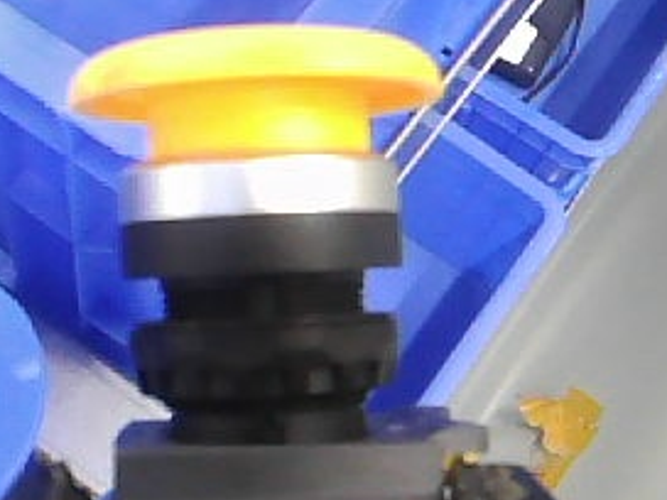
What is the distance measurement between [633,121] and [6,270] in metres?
0.639

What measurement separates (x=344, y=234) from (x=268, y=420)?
0.064ft

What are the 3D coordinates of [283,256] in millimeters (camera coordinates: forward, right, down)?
(113, -5, 1)

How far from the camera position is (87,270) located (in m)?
0.340

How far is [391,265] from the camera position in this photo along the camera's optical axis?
12.1 cm

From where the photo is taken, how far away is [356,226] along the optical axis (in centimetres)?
11.7

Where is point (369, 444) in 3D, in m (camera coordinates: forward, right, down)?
(0.113, 0.003, 0.018)

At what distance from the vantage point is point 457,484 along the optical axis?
0.111 meters

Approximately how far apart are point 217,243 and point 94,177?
0.588 feet

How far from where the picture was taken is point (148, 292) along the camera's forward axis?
13.58 inches

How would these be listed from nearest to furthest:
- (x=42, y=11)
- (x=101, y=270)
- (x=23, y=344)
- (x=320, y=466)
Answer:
(x=320, y=466)
(x=23, y=344)
(x=101, y=270)
(x=42, y=11)

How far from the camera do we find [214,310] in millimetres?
117

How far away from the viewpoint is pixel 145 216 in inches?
4.62

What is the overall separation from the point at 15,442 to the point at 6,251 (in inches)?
6.18

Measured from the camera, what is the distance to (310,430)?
11.5cm

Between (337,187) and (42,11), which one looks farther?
(42,11)

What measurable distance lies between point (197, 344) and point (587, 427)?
3.622 ft

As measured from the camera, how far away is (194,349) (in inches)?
4.54

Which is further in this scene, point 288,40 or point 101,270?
point 101,270

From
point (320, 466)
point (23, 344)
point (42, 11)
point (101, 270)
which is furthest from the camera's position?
point (42, 11)

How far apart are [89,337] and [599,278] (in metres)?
0.938

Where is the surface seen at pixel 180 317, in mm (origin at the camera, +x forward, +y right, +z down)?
(120, -15, 7)

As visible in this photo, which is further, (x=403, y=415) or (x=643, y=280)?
(x=643, y=280)
